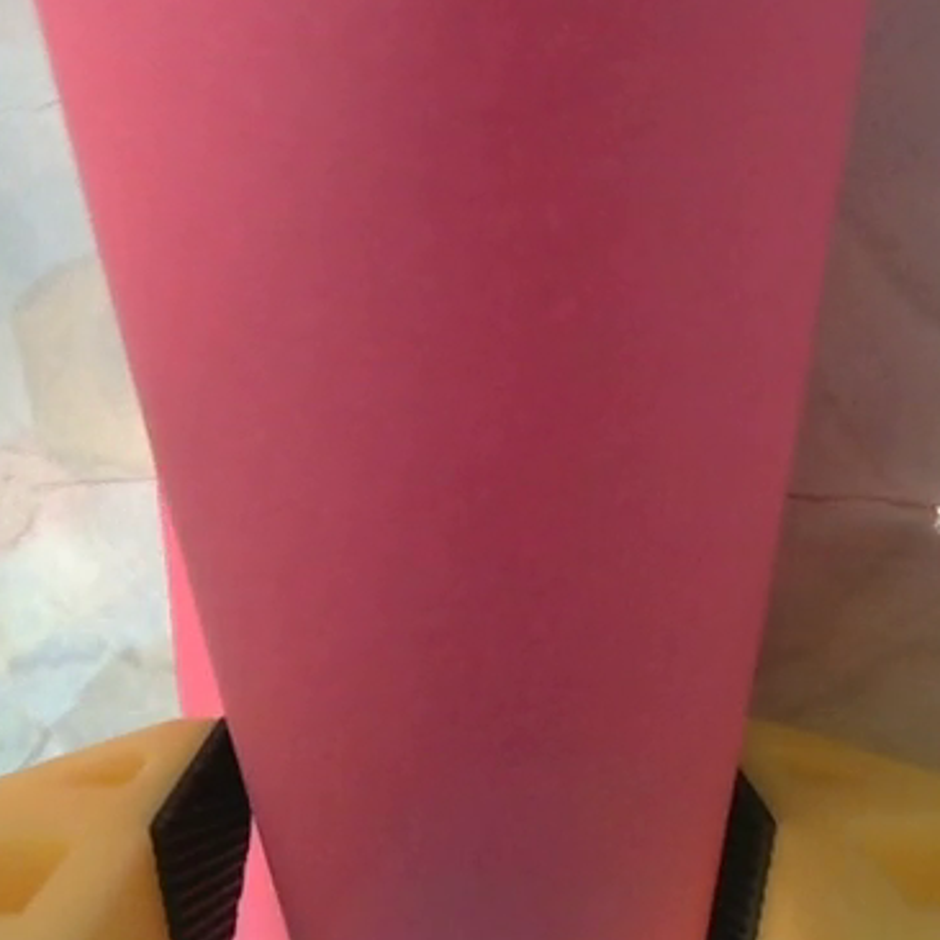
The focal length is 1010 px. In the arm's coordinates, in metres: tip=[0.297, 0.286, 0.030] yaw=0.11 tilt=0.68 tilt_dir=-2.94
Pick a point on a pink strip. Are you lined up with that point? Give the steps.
Pink strip: pixel (455, 281)
Where the gripper would land if it went straight down: (458, 767)
Gap right in the picture: about 0.011 m
Gap up in the picture: about 0.056 m
Picture right, in the arm's axes = (cos(yaw), sin(yaw)) = (cos(0.11), sin(0.11)) = (0.994, 0.110)
Picture up, in the arm's axes = (-sin(yaw), cos(yaw)) = (-0.110, 0.994)
Move = gap right * picture right + gap up * picture up = 0.011 * (0.994, 0.110) + 0.056 * (-0.110, 0.994) = (0.005, 0.057) m
Target = tip + move = (0.297, 0.286) + (0.005, 0.057) = (0.302, 0.343) m
Distance to move = sqrt(0.005^2 + 0.057^2) = 0.057 m
Lined up (within 0.02 m)? 0.057 >= 0.02, so no
